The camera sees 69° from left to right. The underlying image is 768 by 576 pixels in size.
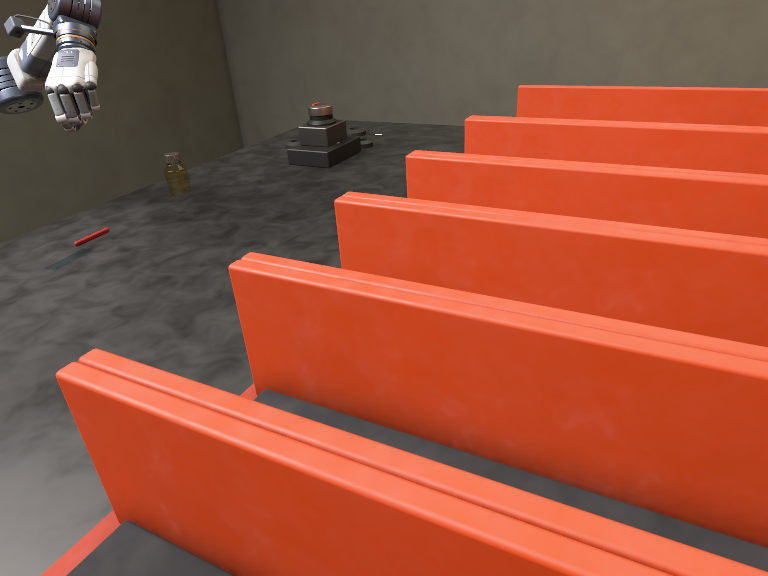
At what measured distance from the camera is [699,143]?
86.0cm

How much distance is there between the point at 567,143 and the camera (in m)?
0.951

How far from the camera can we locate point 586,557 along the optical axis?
0.792 ft

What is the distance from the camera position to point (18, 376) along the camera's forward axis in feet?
2.317

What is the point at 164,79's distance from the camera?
131.95 inches

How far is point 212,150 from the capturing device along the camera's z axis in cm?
379.0

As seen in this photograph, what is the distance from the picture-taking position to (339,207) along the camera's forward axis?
674 mm

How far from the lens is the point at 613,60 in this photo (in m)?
2.705

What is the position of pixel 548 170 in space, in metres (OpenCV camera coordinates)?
(0.218, -0.156, 0.736)

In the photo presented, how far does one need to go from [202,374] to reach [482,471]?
1.242 feet

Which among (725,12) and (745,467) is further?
(725,12)

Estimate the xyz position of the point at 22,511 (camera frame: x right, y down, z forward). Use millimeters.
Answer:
(-335, 207, 515)

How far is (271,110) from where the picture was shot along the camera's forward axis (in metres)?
3.790

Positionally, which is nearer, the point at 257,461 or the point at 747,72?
the point at 257,461

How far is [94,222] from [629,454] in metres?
1.151

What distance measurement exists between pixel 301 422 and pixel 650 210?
1.845 ft

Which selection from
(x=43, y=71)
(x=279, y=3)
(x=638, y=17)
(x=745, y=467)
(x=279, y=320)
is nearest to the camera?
(x=745, y=467)

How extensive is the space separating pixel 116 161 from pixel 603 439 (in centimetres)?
332.9

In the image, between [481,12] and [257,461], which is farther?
[481,12]

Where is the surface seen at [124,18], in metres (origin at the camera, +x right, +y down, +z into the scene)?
(-1.427, -1.482, 3.055)

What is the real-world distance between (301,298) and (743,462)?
0.357 m

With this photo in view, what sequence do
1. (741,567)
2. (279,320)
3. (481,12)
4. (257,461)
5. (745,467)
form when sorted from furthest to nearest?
1. (481,12)
2. (279,320)
3. (745,467)
4. (257,461)
5. (741,567)

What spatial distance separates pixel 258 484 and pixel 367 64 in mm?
3318
